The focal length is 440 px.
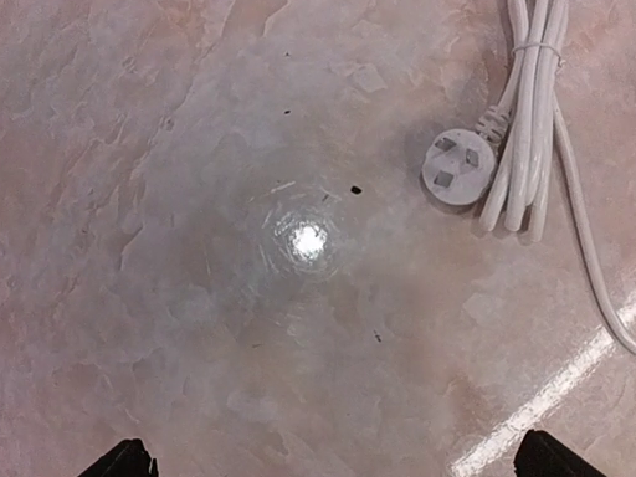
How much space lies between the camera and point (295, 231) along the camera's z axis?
21.6 centimetres

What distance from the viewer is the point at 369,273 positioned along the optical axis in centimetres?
21.2

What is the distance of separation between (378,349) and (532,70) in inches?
6.17

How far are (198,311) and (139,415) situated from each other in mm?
69

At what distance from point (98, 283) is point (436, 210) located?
183 mm

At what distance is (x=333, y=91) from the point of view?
8.71 inches

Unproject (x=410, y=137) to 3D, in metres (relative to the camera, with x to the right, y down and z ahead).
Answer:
(0.047, -0.052, 0.217)

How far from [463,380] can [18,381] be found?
0.260 metres

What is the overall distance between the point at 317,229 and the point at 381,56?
10.0 centimetres

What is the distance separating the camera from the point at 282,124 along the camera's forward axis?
0.221m

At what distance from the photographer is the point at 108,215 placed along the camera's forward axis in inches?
8.73

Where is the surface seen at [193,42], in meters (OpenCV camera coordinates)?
(-0.072, -0.112, 0.228)

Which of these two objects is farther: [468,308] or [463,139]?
[468,308]

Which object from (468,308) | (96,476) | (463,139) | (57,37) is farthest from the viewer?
(57,37)

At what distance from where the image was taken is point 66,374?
0.707 feet

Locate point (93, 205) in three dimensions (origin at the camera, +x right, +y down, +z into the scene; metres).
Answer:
(-0.125, -0.019, 0.223)

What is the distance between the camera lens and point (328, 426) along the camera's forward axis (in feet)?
0.677

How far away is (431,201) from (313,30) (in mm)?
114

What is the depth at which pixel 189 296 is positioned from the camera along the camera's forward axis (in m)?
0.216

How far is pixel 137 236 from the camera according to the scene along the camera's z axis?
0.220 metres

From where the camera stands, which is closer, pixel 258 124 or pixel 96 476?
pixel 96 476

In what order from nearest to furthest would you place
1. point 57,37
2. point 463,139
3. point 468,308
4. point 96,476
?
point 96,476 → point 463,139 → point 468,308 → point 57,37

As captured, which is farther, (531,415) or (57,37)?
(57,37)
